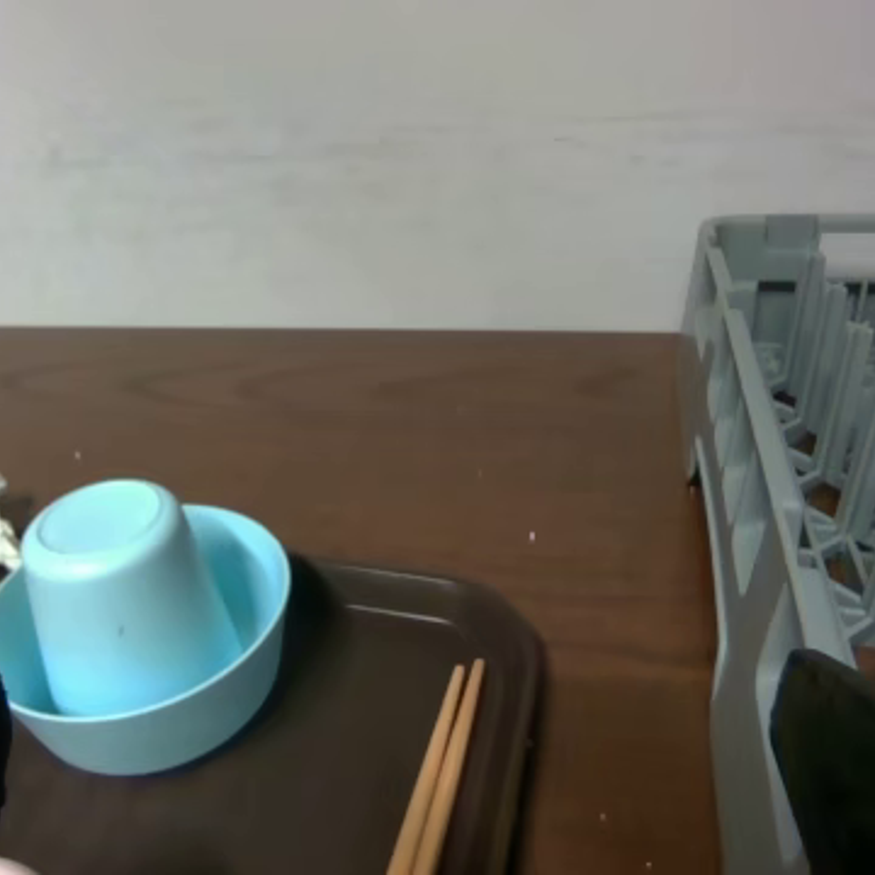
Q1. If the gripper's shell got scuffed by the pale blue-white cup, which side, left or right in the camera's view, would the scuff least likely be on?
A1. right

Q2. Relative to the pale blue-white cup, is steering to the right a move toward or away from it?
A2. away from

